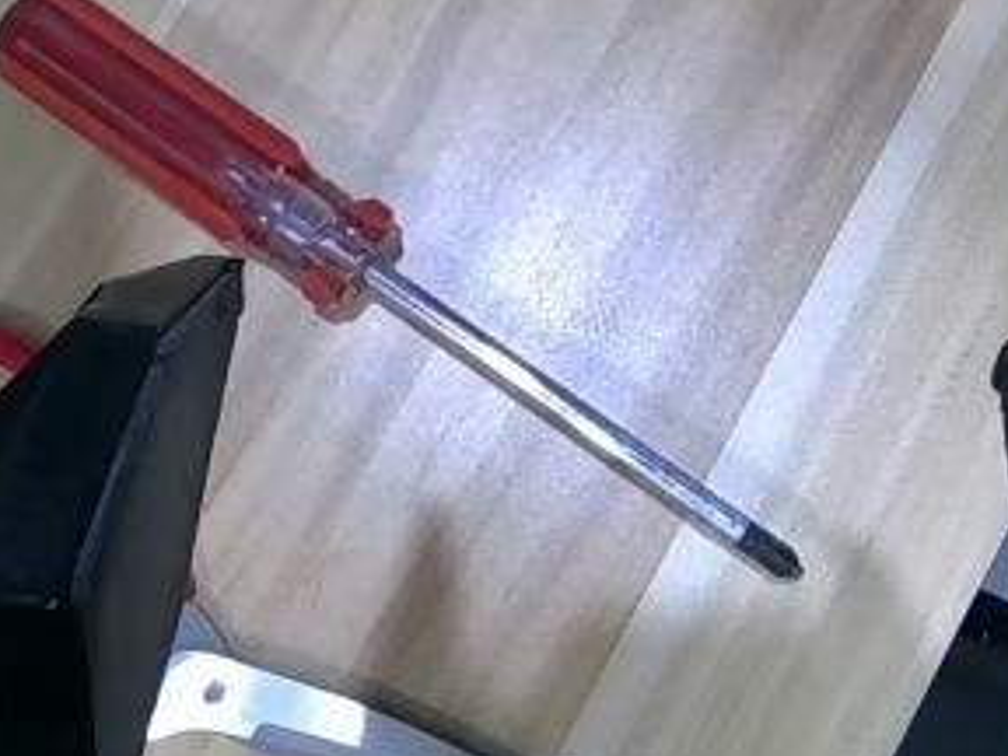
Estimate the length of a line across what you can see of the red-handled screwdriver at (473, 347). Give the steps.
True size ≈ 18.7 cm
Endpoints: (5, 11), (796, 578)
Size in the image = √((796 − 5)² + (578 − 11)²) = 973 px
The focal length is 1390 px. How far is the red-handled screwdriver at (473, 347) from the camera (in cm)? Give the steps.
Depth = focal length × true size ÷ size in the image = 1390 × 18.7 ÷ 973 = 26.7 cm
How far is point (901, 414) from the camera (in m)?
0.251
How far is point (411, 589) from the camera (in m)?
0.258
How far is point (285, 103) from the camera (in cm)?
28.1
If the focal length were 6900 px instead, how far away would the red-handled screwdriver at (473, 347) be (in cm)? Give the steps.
Depth = focal length × true size ÷ size in the image = 6900 × 18.7 ÷ 973 = 132.6 cm
